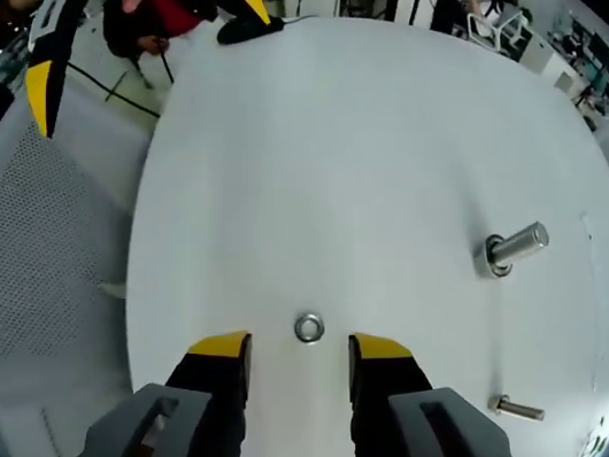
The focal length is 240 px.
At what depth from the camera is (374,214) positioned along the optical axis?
171 millimetres

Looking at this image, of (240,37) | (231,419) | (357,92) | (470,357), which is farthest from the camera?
(240,37)

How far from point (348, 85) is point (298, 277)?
0.206 m

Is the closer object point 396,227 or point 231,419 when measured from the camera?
point 231,419

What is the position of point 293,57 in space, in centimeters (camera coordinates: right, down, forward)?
(-1.0, -21.3, 25.1)

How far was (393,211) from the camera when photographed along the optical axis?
17.1 centimetres

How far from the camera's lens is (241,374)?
0.078m

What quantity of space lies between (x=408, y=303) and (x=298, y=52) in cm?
30.9

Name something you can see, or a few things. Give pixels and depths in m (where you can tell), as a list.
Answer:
- washer [308, 325]: 0.142 m
- small bolt [517, 410]
- mesh chair [40, 248]

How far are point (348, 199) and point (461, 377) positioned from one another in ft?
0.526

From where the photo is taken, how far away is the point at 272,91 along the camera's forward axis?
0.733 feet

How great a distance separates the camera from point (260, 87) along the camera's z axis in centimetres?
22.6

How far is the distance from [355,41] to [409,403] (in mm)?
394

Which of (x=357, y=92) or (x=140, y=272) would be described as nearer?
(x=140, y=272)

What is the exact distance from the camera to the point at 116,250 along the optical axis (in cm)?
16.1

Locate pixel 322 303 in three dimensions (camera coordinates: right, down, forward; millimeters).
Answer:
(11, 47, 148)

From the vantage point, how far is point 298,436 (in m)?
0.113

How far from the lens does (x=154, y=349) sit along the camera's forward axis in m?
0.132
